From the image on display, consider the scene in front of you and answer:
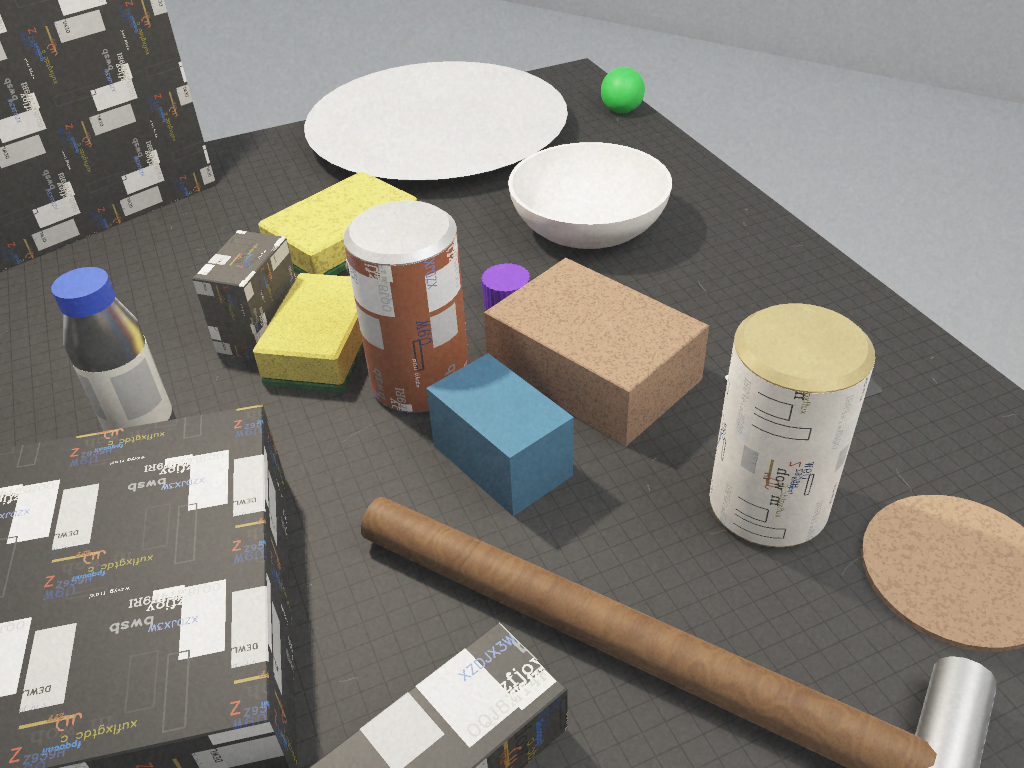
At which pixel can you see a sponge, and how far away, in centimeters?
[312,336], 60.3 centimeters

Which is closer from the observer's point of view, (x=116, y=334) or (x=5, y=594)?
(x=5, y=594)

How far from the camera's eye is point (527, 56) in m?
3.351

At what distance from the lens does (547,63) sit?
3.298 meters

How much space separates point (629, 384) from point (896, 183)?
7.738 ft

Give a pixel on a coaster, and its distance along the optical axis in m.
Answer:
(949, 570), 0.479 m

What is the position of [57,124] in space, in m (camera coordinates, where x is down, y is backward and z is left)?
(-0.200, -0.706, 0.351)

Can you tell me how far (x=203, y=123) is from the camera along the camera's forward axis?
3.037 metres

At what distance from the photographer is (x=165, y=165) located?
2.562 feet

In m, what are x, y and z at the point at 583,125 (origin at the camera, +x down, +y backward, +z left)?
(-0.250, -0.884, -0.069)

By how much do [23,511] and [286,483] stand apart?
14.2cm

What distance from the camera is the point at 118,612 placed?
0.410m

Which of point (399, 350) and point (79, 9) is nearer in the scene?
point (399, 350)

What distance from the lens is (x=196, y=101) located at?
10.393 feet

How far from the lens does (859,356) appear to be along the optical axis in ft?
1.410

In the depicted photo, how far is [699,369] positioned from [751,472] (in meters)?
0.137

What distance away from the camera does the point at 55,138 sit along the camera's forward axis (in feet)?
2.328

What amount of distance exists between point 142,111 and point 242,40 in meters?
3.133
